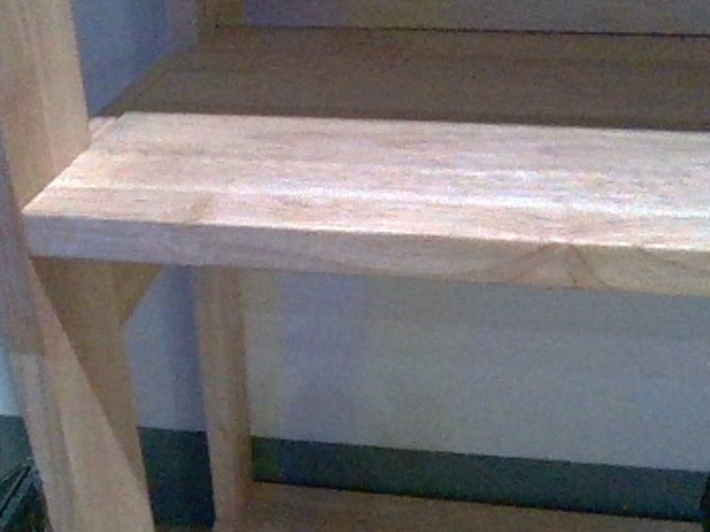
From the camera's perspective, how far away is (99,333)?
328mm

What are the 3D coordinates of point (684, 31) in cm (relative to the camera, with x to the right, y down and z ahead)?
(19.4, -13.9, 49.7)

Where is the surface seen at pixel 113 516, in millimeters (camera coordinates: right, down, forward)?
(-112, 117, 360)

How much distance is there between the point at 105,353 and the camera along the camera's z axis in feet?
1.096

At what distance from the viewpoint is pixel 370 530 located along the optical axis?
2.227 ft

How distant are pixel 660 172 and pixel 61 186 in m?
0.219

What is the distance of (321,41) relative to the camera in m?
0.482

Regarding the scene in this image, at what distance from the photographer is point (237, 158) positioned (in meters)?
0.312

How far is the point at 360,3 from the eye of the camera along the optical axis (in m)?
0.512

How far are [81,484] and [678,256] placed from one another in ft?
0.795

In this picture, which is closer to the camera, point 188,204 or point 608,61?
point 188,204

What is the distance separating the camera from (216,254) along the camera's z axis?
0.868 ft

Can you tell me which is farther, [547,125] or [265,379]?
[265,379]

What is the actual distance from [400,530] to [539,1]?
43.2 centimetres

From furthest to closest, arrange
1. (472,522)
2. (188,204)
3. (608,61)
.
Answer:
(472,522) > (608,61) > (188,204)

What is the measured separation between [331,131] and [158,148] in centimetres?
7.2

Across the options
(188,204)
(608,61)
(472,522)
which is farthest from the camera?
(472,522)

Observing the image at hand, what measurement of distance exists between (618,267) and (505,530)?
48.6cm

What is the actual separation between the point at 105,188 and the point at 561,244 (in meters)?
0.156

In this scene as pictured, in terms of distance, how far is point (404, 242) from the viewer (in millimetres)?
257

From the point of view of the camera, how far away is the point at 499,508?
70.3 centimetres

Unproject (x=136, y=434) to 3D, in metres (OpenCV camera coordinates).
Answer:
(-0.105, 0.080, 0.373)
